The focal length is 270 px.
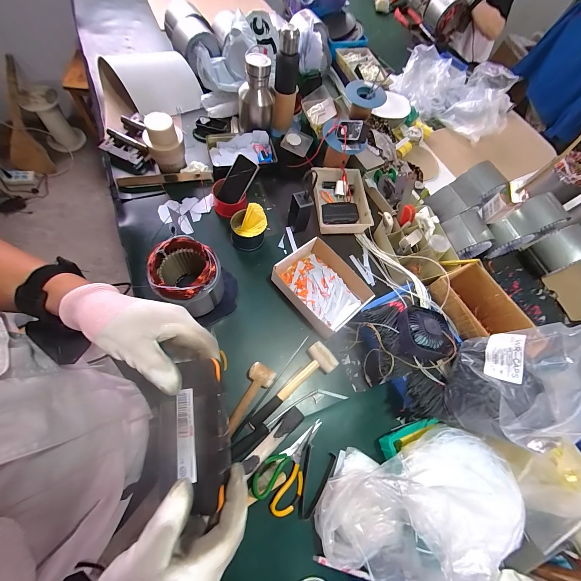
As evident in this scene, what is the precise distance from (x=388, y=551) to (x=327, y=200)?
96.3 cm

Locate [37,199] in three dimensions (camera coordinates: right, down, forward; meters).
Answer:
(-1.601, -0.578, 1.722)

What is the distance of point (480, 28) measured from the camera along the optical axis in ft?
4.537

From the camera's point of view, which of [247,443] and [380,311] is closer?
[247,443]

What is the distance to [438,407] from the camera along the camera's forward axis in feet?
2.029

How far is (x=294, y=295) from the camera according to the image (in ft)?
2.427

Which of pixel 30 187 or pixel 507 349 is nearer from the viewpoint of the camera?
pixel 507 349

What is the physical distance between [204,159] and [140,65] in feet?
1.333

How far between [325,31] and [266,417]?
1.465m

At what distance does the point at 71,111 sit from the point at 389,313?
8.044 feet

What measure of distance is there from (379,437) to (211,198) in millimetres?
841

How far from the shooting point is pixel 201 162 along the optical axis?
93.7 centimetres

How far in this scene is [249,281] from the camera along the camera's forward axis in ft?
2.617

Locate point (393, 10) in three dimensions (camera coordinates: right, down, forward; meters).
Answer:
(0.573, -1.554, 1.507)

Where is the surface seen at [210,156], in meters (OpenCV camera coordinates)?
(-0.276, -0.462, 0.937)

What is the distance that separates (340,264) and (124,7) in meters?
1.507

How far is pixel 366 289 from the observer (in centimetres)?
79.9

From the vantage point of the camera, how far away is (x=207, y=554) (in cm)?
20.4

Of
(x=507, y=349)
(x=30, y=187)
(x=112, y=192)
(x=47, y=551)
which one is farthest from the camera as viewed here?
(x=30, y=187)

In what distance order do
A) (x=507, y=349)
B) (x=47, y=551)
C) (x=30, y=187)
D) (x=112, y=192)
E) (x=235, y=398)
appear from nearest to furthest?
(x=47, y=551) < (x=507, y=349) < (x=235, y=398) < (x=112, y=192) < (x=30, y=187)

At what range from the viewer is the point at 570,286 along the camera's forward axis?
39.99 inches

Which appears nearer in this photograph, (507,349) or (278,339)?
(507,349)

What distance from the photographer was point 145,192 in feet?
2.858
